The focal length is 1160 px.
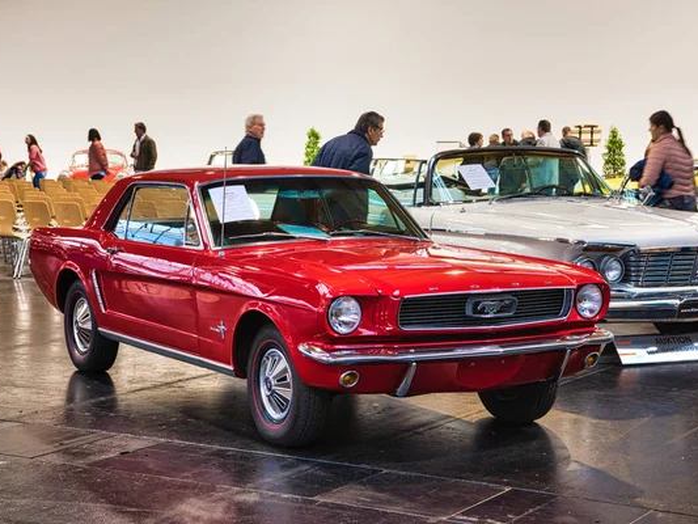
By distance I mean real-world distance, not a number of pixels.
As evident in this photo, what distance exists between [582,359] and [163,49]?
31.0 meters

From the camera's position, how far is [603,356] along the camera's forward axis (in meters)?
8.58

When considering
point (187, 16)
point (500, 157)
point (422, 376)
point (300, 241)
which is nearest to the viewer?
point (422, 376)

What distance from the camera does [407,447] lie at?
5.79 m

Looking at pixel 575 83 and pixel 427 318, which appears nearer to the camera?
pixel 427 318

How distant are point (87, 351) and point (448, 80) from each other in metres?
25.3

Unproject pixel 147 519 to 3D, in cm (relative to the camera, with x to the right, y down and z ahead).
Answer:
(-80, 101, 457)

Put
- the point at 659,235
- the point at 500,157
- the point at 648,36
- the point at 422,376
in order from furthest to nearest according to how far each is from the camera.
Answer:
the point at 648,36 > the point at 500,157 > the point at 659,235 > the point at 422,376

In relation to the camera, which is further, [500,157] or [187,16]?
[187,16]

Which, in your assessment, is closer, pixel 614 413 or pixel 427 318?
pixel 427 318

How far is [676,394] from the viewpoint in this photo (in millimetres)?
7129

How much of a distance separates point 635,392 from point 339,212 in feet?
7.20

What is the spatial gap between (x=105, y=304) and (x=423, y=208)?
3.10 meters

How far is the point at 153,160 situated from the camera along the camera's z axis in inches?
854

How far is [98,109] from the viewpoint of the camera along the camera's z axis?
36.7 meters

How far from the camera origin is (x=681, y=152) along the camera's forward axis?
10.4m

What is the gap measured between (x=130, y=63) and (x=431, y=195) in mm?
27979

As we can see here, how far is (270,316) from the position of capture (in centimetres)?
550

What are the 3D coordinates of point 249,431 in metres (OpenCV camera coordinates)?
(-0.52, 0.89, 6.12)

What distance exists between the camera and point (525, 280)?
18.6 ft

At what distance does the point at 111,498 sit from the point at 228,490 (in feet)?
1.62

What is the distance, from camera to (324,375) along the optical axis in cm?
525

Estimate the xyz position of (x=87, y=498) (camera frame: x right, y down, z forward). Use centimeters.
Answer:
(-110, 99, 485)
